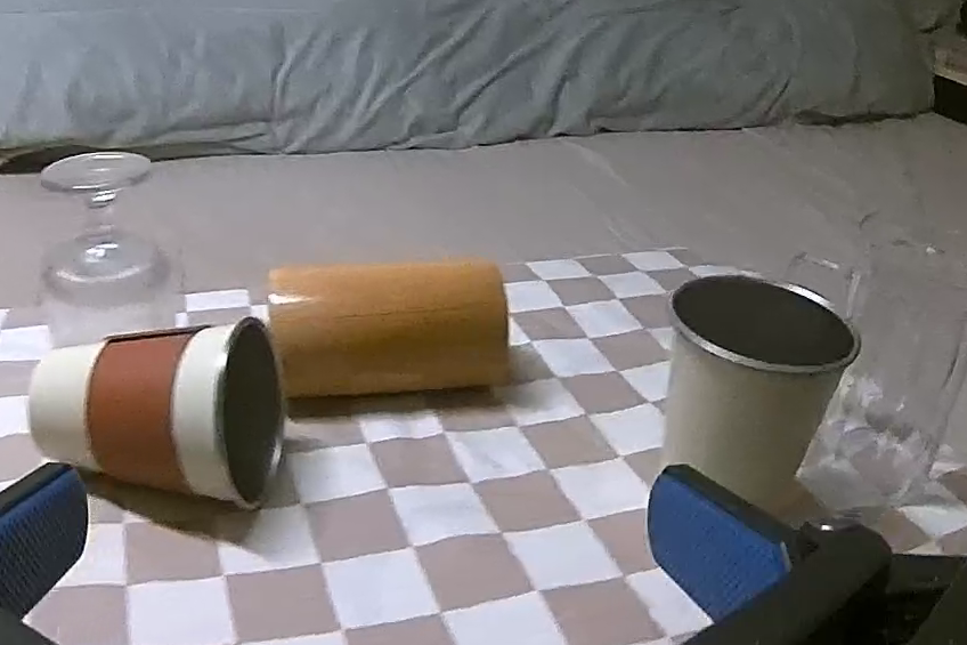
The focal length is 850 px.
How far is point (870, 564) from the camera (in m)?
0.08
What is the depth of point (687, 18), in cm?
126.6
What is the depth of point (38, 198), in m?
0.92
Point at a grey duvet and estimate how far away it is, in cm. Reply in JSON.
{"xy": [371, 34], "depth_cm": 112.6}
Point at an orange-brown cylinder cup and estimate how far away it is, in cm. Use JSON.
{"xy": [388, 328], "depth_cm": 42.7}
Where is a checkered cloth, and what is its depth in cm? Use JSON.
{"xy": [393, 582], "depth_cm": 33.0}
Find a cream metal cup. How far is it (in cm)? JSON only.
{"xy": [753, 388], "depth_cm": 29.6}
